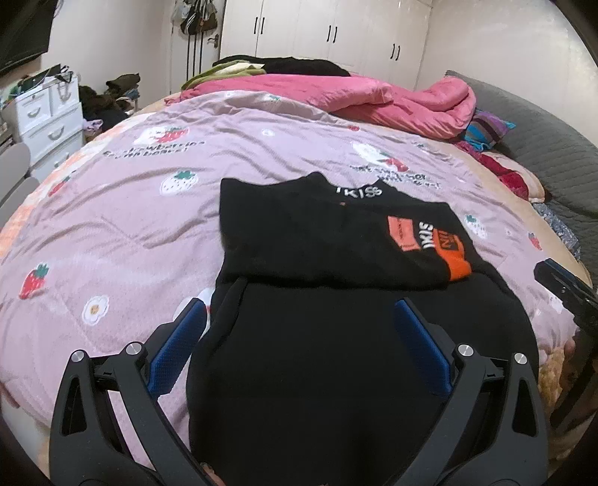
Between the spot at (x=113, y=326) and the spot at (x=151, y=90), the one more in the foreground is the spot at (x=113, y=326).
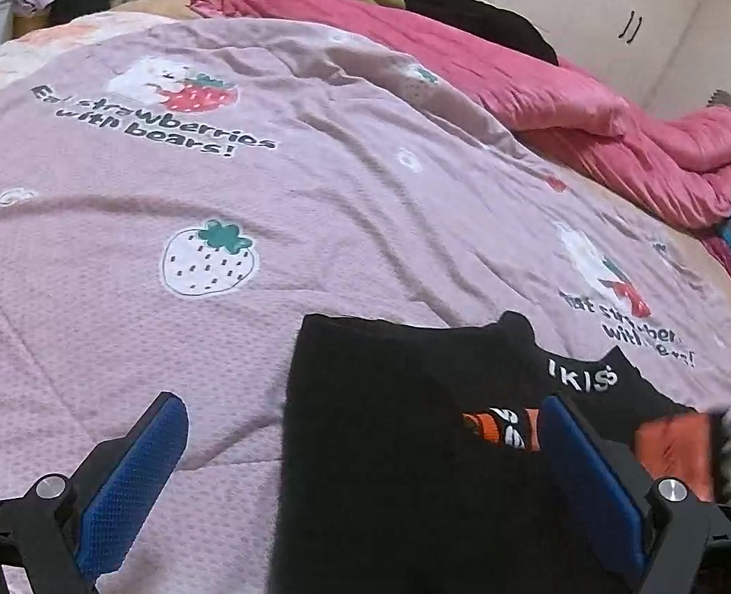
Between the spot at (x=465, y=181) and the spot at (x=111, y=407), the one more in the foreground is the spot at (x=111, y=407).
